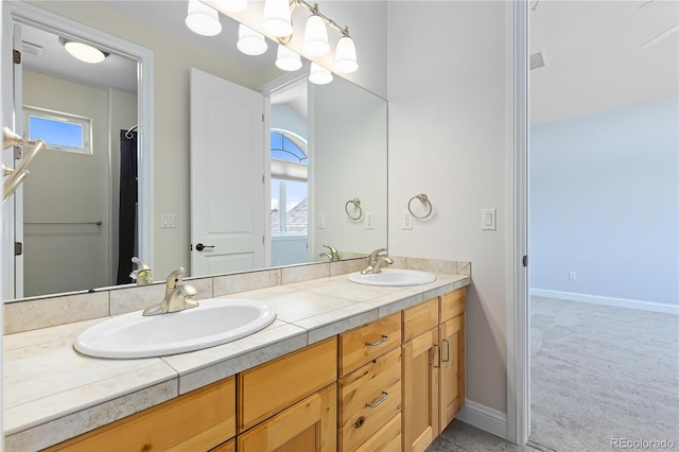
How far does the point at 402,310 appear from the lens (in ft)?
4.45

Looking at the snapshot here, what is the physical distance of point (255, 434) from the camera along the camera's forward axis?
2.71ft

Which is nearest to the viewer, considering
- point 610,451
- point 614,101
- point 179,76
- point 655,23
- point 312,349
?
point 312,349

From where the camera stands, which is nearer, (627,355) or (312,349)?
(312,349)

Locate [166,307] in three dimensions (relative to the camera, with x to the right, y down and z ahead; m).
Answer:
(-0.56, 0.26, 1.07)

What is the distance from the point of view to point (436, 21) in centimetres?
201

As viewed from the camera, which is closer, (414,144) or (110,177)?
(110,177)

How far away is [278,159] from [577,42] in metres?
2.87

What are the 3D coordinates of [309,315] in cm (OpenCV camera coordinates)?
(-10, 29, 108)

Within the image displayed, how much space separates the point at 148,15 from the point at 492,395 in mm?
2325

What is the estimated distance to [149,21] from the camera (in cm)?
121

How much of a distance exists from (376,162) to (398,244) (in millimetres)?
564

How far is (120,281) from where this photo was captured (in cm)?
112

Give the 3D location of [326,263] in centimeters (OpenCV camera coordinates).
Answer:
(-8, 21, 188)

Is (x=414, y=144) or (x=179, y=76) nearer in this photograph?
(x=179, y=76)

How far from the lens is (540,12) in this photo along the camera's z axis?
2443 millimetres

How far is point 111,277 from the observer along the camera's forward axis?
1.10 meters

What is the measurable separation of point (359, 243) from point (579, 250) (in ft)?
12.9

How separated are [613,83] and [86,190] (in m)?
4.71

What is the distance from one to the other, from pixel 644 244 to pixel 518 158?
12.1 ft

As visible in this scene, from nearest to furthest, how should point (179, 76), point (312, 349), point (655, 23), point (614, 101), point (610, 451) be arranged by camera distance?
point (312, 349)
point (179, 76)
point (610, 451)
point (655, 23)
point (614, 101)

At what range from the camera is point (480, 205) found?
71.2 inches

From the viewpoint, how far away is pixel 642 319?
12.0 feet
